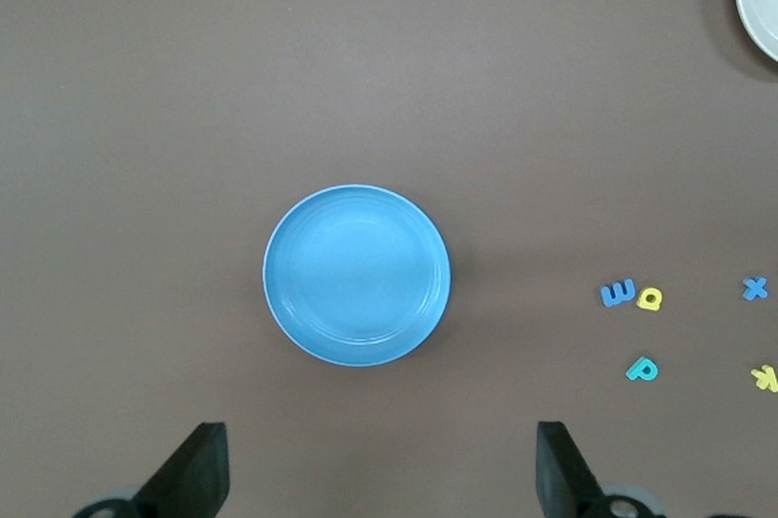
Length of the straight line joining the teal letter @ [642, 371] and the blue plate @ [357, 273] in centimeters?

34.5

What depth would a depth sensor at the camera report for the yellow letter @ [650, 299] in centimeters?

59.3

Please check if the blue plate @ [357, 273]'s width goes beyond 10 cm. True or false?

true

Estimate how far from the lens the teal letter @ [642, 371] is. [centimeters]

60.3

